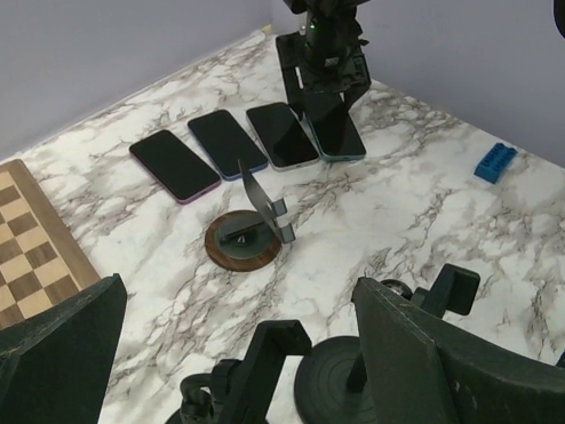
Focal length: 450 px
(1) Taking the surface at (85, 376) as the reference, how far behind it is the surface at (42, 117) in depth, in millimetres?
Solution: Approximately 558 millimeters
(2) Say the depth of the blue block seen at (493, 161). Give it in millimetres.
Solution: Approximately 639 millimeters
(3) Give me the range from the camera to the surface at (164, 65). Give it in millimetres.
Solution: Approximately 798 millimeters
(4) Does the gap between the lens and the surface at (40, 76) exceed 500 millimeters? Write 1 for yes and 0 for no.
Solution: 1
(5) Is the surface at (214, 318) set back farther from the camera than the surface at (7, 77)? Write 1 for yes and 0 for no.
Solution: 0
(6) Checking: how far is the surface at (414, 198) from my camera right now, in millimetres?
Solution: Approximately 613 millimeters
